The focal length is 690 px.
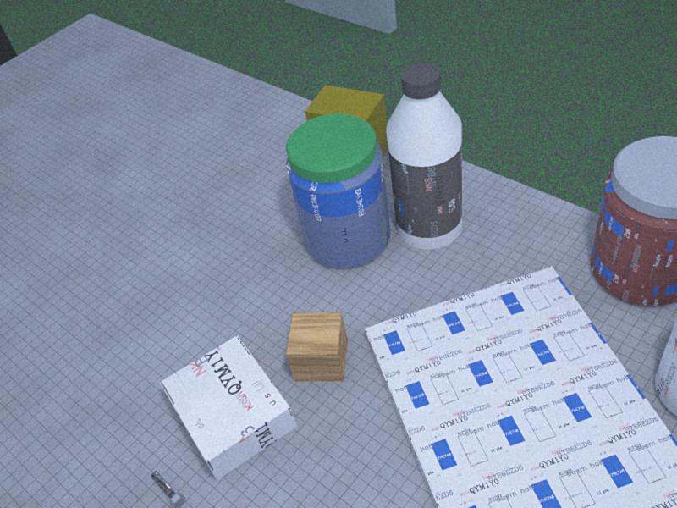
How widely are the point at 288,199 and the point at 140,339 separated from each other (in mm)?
202

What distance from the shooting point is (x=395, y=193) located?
23.75 inches

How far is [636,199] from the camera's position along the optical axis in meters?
0.489

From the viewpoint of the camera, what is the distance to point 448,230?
0.618 meters

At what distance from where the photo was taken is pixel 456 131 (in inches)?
21.71

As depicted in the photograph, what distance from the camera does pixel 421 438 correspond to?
1.619 ft

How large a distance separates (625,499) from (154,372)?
1.208 feet

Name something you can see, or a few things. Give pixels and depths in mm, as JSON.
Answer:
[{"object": "bolt", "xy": [168, 490], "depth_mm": 499}, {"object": "jar", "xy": [338, 190], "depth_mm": 552}, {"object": "box", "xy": [228, 405], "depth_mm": 513}, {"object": "cube", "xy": [317, 346], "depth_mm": 526}]

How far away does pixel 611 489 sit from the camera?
0.451 metres

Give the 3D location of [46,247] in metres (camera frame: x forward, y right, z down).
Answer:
(0.701, -0.294, -0.006)

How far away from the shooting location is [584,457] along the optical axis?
46.8cm

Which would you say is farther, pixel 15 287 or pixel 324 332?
pixel 15 287

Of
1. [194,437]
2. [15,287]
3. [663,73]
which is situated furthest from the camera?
[663,73]

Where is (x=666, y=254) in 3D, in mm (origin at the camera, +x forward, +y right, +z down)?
(506, 239, 0)

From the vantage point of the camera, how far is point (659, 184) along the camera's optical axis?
0.490 meters

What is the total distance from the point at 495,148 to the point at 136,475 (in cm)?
137.0

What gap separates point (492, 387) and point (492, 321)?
0.198 feet

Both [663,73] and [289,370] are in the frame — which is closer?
[289,370]
